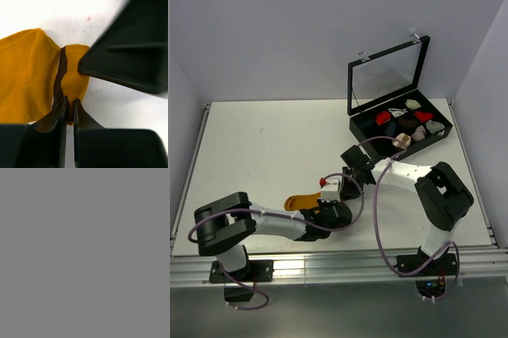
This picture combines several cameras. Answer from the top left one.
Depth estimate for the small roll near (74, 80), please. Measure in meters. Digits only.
0.137

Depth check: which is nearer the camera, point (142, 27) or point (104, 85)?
point (142, 27)

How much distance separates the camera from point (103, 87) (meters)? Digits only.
0.186

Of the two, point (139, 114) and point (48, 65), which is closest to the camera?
point (48, 65)

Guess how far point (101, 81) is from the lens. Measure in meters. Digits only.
0.185

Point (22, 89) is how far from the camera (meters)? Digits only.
0.145

